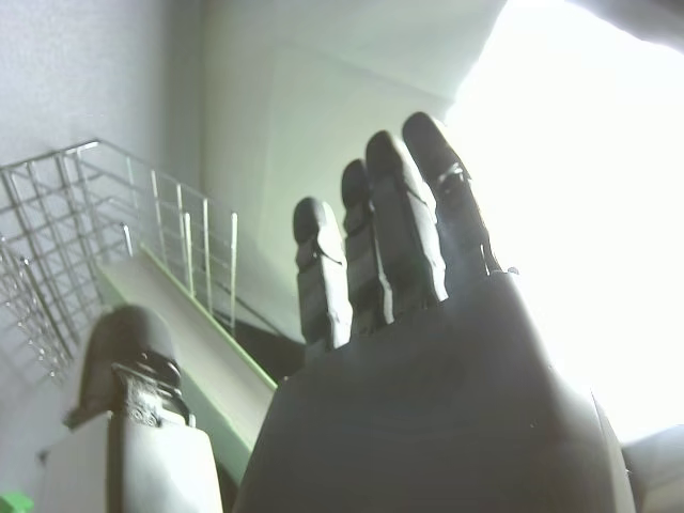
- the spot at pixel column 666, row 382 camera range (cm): 48.1
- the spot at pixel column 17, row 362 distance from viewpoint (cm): 30.9
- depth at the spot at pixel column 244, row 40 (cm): 34.5
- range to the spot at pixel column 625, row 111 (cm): 29.9
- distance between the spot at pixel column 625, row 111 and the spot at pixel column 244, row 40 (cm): 36.3
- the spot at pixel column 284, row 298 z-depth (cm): 49.6
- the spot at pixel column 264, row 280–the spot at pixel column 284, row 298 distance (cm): 3.8
